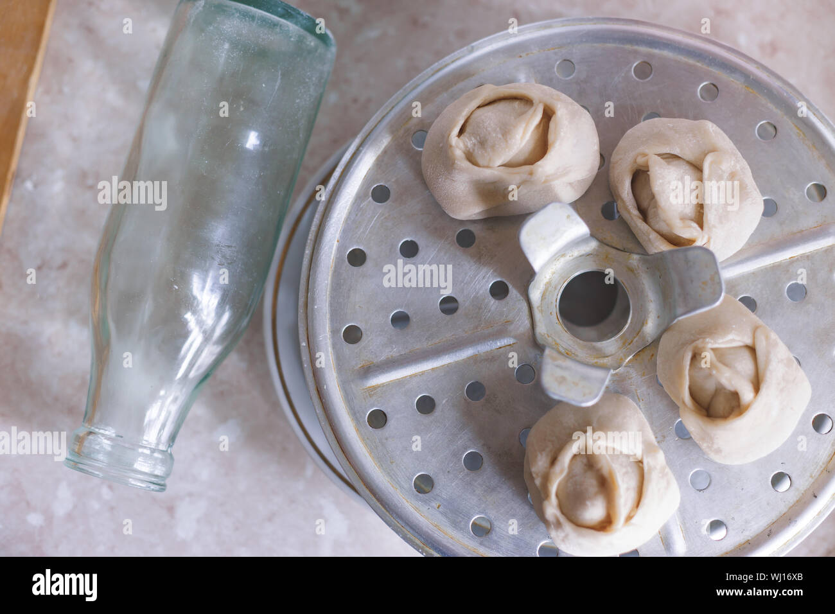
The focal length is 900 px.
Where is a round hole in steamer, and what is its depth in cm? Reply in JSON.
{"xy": [593, 306], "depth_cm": 43.7}
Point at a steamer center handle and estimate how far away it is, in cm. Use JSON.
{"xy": [631, 309], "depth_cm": 36.7}
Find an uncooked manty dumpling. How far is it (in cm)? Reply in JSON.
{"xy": [509, 152], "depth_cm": 35.3}
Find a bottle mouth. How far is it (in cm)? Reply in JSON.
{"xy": [119, 460], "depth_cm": 38.8}
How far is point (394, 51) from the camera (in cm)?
47.3
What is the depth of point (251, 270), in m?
0.406
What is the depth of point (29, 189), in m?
0.477
